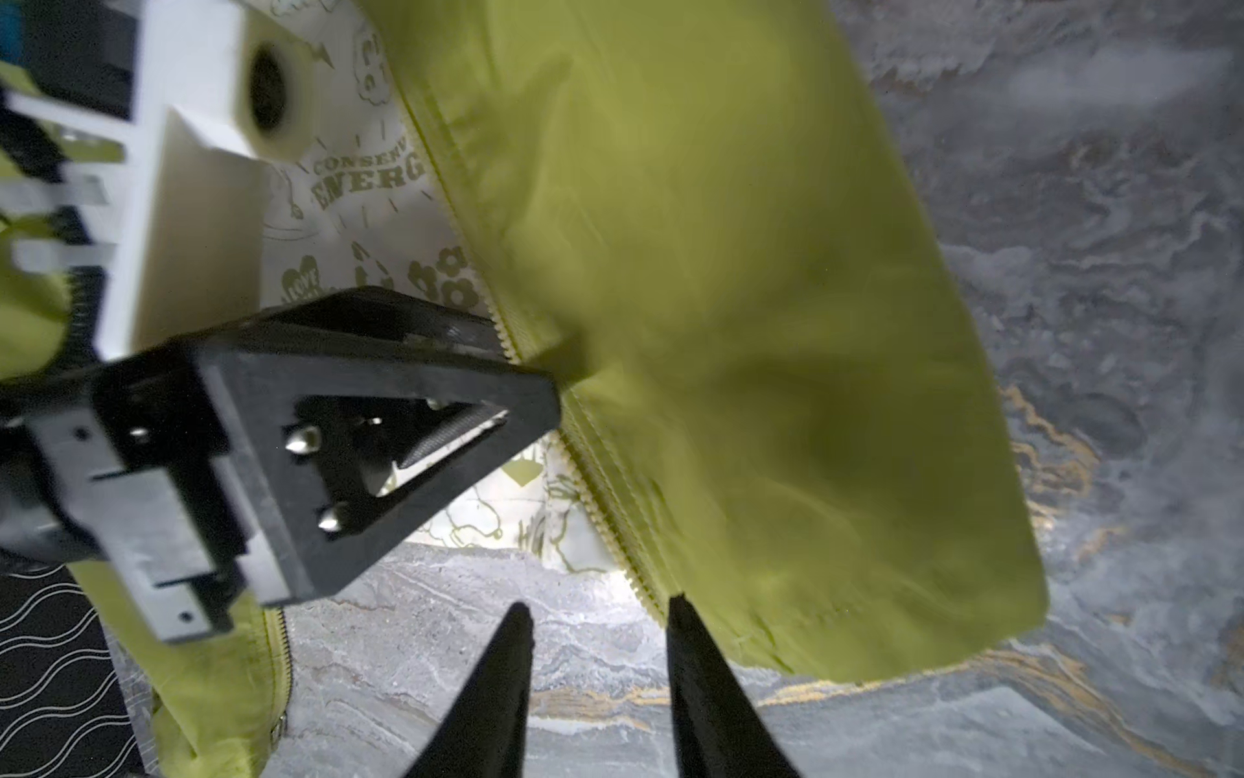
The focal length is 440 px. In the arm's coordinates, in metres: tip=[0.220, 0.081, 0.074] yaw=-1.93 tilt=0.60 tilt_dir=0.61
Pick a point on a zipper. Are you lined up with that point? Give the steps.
Zipper: pixel (606, 485)
Going straight down, the gripper lands at: (683, 516)
Gap right in the picture: about -0.026 m
Gap up in the picture: about 0.007 m
Picture right, in the arm's axes = (cos(yaw), sin(yaw)) = (cos(-1.93), sin(-1.93)) = (-0.352, -0.936)
Picture up, in the arm's axes = (-sin(yaw), cos(yaw)) = (0.936, -0.352)
Move = gap right * picture right + gap up * picture up = -0.026 * (-0.352, -0.936) + 0.007 * (0.936, -0.352) = (0.016, 0.022) m
Goal = tip + move = (0.220, 0.081) + (0.016, 0.022) = (0.236, 0.103) m
Distance to move = sqrt(0.016^2 + 0.022^2) = 0.027 m
Lined up (within 0.02 m)? 0.027 >= 0.02, so no
